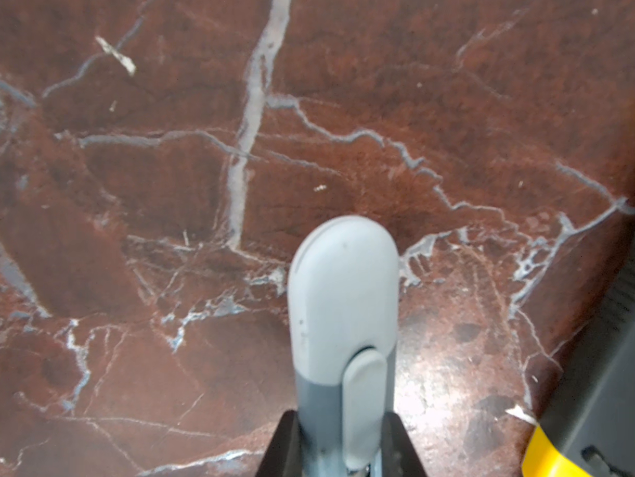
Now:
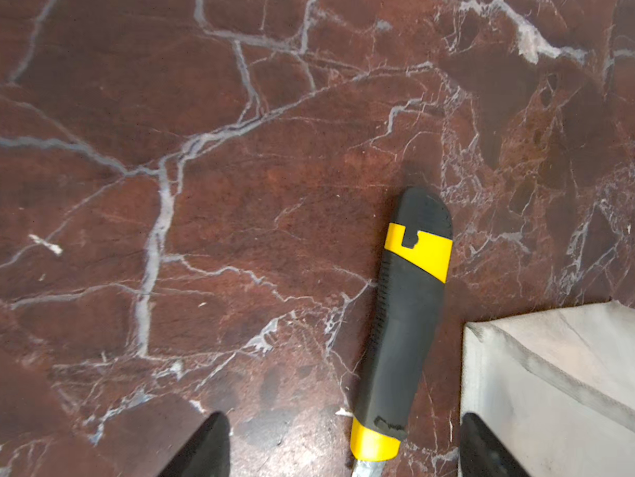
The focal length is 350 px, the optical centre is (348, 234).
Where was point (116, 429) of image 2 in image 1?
[198, 339]
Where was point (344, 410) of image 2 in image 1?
[521, 410]
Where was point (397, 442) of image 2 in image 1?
out of view
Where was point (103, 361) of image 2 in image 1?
[185, 244]
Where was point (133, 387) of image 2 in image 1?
[221, 289]
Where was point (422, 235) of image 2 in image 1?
out of view
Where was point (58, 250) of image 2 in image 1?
[131, 67]
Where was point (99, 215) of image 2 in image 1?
[183, 14]
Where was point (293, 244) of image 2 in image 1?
[485, 105]
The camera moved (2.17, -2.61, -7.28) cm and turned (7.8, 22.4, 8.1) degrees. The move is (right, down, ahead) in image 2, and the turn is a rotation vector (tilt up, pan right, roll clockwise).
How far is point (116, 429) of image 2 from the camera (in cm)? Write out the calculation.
Same point in image 1: (198, 339)
Lens distortion: small, but non-square pixels can throw off triangulation
Depth ≈ 15.4 cm
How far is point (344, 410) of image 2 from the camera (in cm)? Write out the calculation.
Same point in image 1: (521, 410)
Lens distortion: small, but non-square pixels can throw off triangulation
Depth ≈ 19.8 cm
